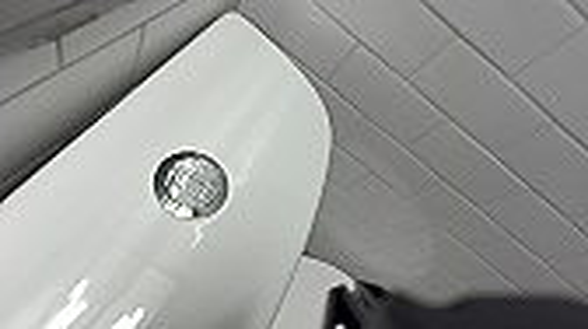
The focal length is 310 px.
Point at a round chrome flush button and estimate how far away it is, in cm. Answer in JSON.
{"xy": [190, 183], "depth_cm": 24.7}
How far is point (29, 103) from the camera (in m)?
0.208
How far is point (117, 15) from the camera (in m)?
0.232
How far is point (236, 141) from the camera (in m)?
0.286
